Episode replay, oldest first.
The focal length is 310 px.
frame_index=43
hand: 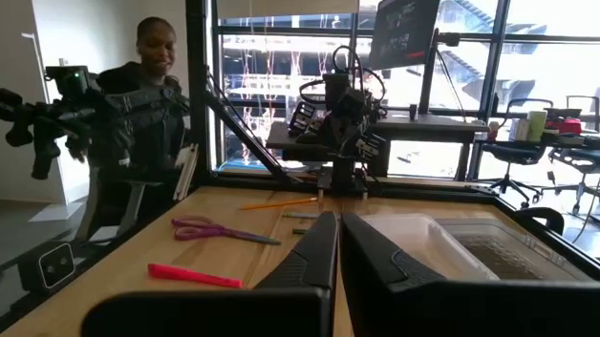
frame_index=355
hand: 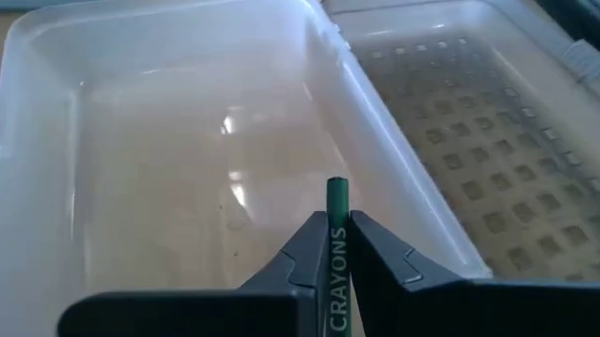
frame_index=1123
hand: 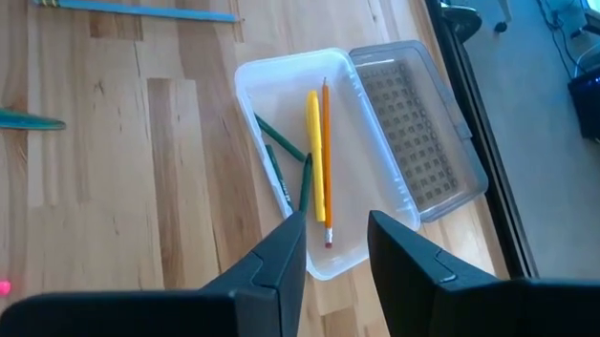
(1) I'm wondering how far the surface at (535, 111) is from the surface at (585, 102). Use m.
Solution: approximately 0.52 m
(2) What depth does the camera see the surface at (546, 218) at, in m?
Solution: approximately 1.78 m
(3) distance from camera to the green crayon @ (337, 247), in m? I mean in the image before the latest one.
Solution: approximately 0.09 m
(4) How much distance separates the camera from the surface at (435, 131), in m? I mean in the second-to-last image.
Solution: approximately 0.17 m
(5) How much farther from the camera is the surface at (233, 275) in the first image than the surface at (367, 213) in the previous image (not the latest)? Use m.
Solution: 0.29 m
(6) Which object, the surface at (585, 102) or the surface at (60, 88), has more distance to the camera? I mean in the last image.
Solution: the surface at (585, 102)
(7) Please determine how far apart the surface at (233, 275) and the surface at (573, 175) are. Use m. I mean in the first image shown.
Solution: approximately 3.94 m
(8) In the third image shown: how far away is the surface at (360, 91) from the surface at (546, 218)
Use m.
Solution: approximately 2.04 m
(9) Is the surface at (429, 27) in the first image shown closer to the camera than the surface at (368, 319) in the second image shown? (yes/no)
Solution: no
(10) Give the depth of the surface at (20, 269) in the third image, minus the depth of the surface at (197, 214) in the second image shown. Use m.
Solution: 0.09 m
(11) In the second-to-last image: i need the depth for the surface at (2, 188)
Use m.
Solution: approximately 0.13 m
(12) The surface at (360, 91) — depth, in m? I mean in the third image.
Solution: approximately 0.34 m
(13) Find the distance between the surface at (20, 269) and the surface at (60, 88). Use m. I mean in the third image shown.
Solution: approximately 0.15 m
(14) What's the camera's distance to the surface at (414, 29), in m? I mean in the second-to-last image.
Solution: approximately 0.21 m
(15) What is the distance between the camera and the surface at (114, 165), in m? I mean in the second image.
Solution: approximately 0.14 m
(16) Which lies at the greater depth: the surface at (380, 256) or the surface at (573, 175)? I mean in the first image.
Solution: the surface at (573, 175)
